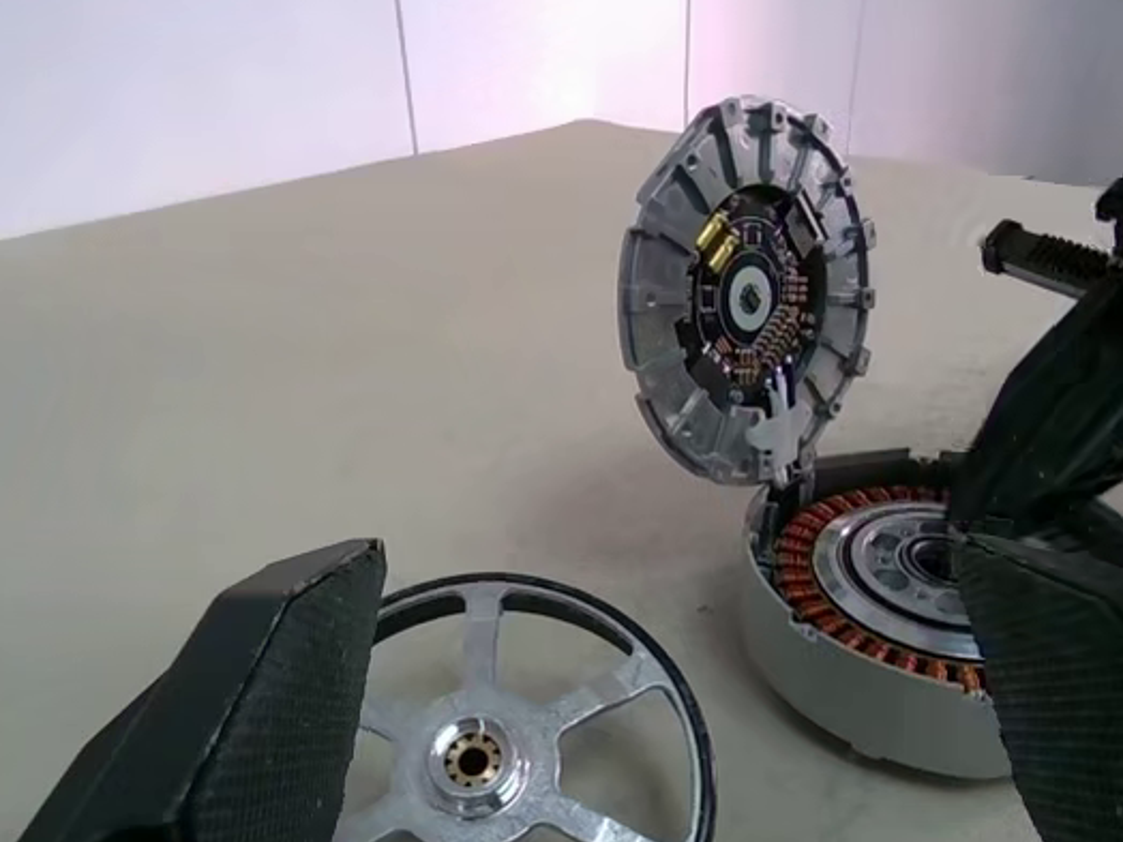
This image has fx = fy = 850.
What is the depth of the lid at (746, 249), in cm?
18.9
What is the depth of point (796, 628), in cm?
16.9
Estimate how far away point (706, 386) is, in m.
0.195
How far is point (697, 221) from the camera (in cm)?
17.9
